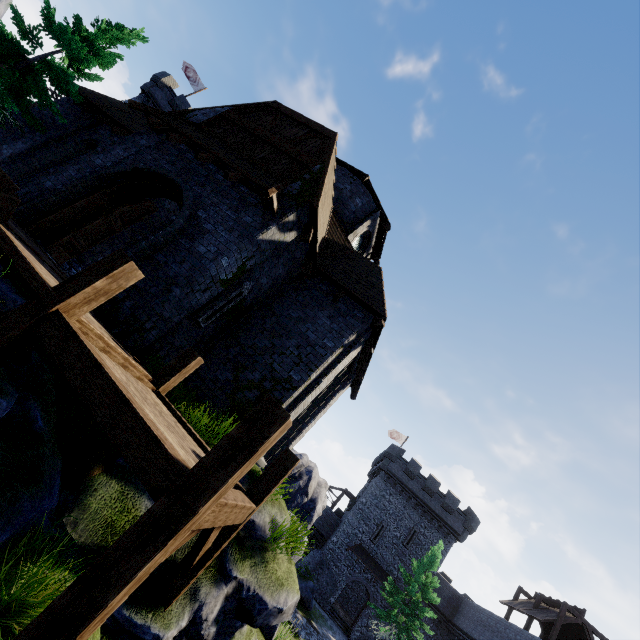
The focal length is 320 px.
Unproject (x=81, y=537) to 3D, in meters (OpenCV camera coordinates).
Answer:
(-3.30, 3.01, 4.42)

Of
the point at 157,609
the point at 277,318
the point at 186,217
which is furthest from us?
the point at 277,318

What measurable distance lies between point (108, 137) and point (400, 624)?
121ft

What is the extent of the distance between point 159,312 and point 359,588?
45610 mm

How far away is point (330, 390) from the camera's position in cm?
1312

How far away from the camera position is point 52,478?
3771 mm

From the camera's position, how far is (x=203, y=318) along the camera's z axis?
28.7 ft

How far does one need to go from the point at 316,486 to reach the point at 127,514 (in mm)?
12498

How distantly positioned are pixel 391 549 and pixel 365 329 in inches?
1322

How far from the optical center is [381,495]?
119 ft

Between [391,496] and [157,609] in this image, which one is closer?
[157,609]

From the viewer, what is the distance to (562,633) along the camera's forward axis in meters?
25.1

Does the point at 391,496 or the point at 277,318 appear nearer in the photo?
the point at 277,318

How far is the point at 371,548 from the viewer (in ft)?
111

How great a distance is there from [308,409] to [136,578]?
398 inches

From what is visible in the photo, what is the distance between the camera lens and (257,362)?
9672mm

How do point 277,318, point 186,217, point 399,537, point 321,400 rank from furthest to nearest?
point 399,537, point 321,400, point 277,318, point 186,217

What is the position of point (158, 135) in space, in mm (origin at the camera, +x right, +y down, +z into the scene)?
(-5260, -6009, 10422)

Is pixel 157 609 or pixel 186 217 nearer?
pixel 157 609

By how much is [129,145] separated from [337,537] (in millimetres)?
38395

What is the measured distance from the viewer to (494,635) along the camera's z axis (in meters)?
26.1

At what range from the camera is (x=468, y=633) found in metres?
28.8

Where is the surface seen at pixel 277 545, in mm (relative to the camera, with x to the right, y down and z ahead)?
(-900, 4773, 6773)
